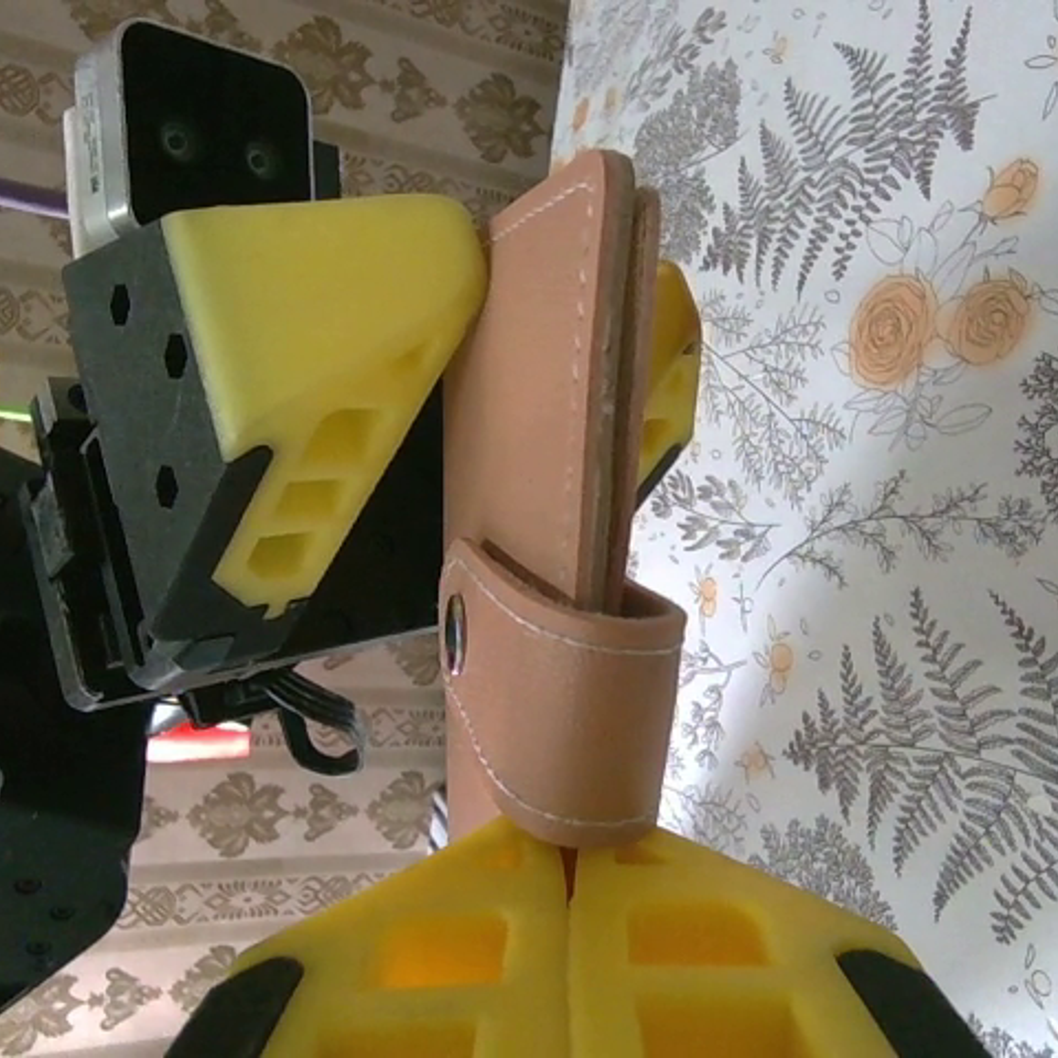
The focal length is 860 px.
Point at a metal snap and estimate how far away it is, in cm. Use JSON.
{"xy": [455, 616], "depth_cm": 10.1}
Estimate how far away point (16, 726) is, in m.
0.222
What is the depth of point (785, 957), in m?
0.062
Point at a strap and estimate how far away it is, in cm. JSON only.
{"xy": [563, 688], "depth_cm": 7.8}
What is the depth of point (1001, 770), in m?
0.248
